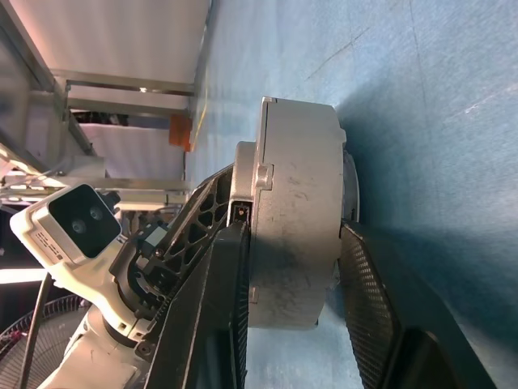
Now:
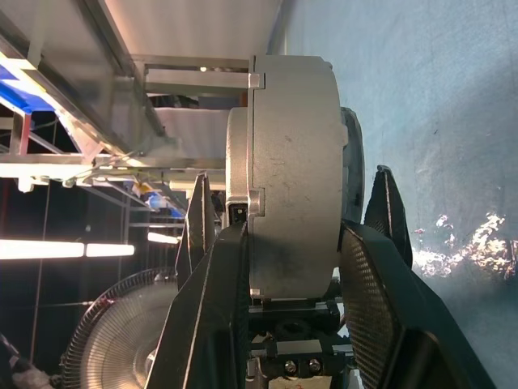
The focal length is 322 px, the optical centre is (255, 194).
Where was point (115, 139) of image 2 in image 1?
[29, 157]
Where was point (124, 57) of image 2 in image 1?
[41, 71]
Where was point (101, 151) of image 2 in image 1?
[12, 170]
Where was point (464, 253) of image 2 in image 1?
hidden
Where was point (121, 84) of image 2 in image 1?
[38, 99]
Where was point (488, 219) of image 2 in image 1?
hidden
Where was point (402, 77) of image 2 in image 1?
hidden
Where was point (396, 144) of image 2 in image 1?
hidden
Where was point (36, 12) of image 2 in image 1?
out of view
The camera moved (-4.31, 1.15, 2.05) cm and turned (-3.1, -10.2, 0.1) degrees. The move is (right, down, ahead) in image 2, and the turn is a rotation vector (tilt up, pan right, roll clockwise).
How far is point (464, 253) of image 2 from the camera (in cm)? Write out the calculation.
In image 1: hidden, so can't triangulate
Estimated depth ≈ 16.2 cm
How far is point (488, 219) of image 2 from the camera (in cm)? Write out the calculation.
In image 1: hidden, so can't triangulate
Estimated depth ≈ 14.9 cm
